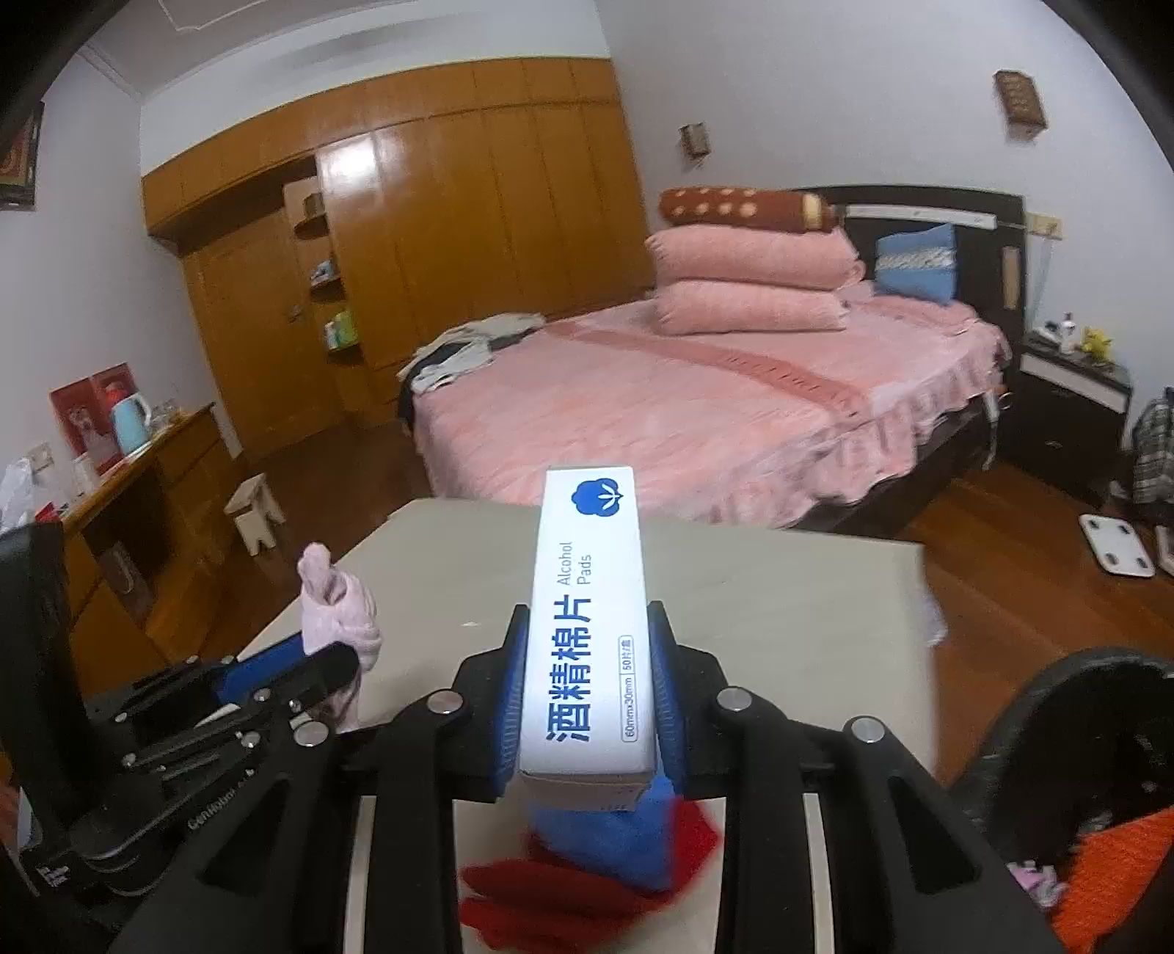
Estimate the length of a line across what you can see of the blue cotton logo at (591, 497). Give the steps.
Actual size: about 1.6 cm
Endpoints: (571, 497), (621, 497)
Size in the image = 621 - 571 = 50 px
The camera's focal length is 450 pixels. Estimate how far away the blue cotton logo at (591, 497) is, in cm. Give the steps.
Depth = focal length * actual size / size in the image = 450 * 1.6 / 50 = 14.4 cm
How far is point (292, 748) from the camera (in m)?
0.061
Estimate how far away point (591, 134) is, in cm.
262.5
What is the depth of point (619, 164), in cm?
282.6
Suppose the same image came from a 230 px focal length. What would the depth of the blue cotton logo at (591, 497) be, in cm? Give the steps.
Depth = focal length * actual size / size in the image = 230 * 1.6 / 50 = 7.4 cm
